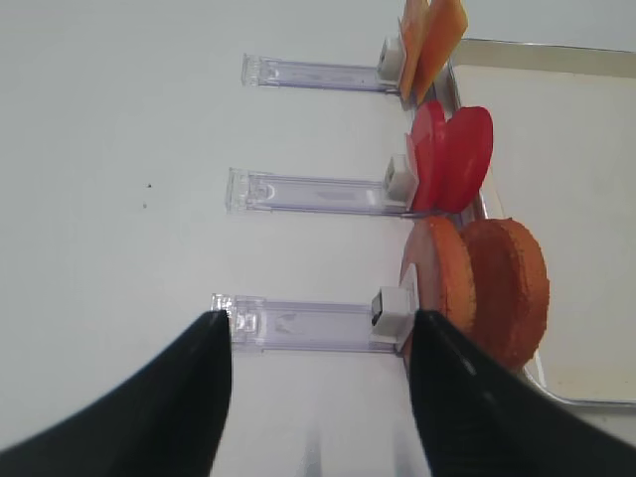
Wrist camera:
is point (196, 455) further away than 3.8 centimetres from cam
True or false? true
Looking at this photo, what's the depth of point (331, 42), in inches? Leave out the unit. 20.2
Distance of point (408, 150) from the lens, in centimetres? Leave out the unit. 37.3
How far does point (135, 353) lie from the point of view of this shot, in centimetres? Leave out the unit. 31.1
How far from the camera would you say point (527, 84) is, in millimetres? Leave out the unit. 494
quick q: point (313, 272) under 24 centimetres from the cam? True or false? false
